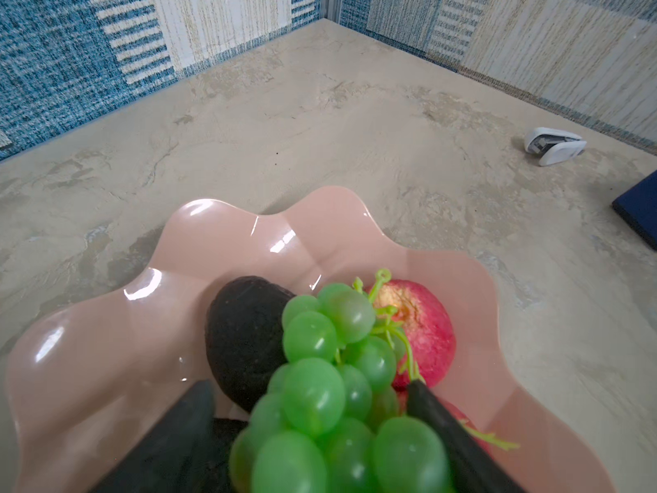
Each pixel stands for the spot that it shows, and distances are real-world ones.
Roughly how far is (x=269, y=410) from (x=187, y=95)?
0.381 meters

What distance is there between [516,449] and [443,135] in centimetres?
31.4

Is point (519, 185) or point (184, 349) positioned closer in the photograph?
point (184, 349)

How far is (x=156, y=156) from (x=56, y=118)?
5.81 inches

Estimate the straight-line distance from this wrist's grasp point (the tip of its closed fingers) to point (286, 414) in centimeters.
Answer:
1.7

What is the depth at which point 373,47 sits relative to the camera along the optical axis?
47.5 centimetres

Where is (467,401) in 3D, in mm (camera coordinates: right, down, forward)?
(76, 80, 161)

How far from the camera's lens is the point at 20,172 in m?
0.246

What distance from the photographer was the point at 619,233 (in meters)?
0.300

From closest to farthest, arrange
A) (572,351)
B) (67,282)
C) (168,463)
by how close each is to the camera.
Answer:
1. (168,463)
2. (67,282)
3. (572,351)

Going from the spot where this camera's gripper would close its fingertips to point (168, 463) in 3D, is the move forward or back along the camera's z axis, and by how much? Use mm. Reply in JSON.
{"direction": "back", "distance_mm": 30}

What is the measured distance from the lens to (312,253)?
0.200 m

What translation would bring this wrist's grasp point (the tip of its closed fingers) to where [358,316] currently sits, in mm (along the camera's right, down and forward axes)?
(18, -25, 6)

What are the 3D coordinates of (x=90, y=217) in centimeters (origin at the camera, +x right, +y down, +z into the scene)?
(-21.3, -2.4, 23.0)

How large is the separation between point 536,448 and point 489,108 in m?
0.402

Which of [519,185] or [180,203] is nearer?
[180,203]

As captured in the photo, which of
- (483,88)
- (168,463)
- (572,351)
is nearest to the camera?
(168,463)

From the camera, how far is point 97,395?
131 millimetres

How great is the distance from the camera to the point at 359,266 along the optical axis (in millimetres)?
200

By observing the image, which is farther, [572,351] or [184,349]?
[572,351]

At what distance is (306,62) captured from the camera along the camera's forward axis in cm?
42.1

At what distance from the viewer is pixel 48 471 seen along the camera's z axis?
0.363ft

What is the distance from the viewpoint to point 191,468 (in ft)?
0.259

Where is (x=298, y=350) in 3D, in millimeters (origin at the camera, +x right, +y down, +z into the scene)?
(-11, 32, 92)

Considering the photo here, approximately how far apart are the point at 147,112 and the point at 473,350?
39.5 centimetres

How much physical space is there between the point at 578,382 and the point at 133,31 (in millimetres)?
549

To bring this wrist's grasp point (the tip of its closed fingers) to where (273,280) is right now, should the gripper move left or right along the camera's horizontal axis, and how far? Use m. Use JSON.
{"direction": "left", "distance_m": 0.032}
